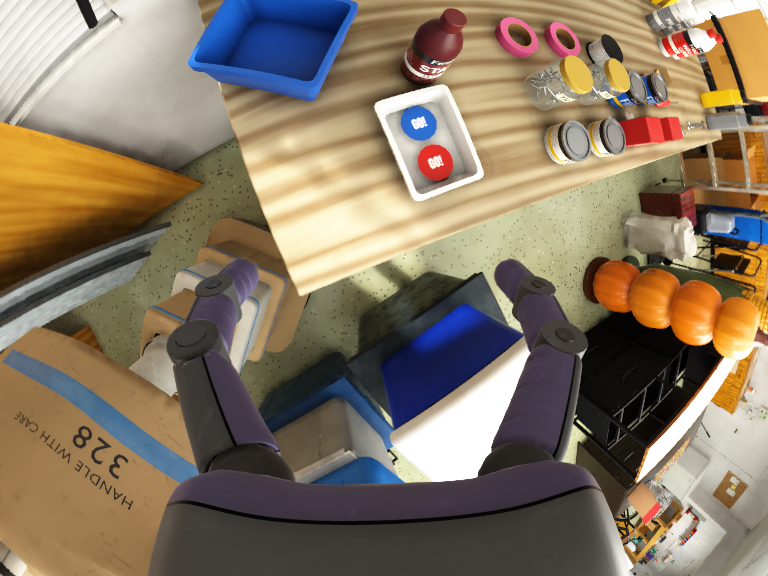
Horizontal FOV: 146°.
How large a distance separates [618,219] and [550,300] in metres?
2.30

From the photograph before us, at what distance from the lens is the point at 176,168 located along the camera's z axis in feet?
3.81

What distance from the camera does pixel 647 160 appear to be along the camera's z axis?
531 millimetres

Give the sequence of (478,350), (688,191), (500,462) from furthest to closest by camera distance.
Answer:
1. (688,191)
2. (478,350)
3. (500,462)

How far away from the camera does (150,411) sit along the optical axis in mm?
273

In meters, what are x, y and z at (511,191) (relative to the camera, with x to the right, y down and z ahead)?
(0.231, -0.175, 0.491)

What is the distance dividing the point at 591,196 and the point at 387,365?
1707 mm

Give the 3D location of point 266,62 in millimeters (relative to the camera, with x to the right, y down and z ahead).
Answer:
(-193, -370, 369)

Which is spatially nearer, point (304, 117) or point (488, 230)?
point (304, 117)

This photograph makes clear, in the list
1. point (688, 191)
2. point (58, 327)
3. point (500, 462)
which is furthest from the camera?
point (688, 191)

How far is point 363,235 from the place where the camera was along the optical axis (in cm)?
46.9

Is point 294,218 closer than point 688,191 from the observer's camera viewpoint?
Yes

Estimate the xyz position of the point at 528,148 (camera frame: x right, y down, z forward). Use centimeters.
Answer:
(27.1, -26.2, 47.7)

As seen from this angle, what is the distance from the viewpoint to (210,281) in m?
0.11

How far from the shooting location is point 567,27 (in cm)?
39.9

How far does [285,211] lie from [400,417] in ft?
1.79

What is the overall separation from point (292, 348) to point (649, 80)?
1773 mm

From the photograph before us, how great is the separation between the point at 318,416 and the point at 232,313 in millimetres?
1078

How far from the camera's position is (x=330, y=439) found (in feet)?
2.83

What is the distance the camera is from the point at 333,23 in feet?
1.14

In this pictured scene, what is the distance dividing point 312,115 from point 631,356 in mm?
1937

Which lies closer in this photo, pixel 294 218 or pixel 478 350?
pixel 294 218

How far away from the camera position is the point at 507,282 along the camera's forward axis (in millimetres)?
126
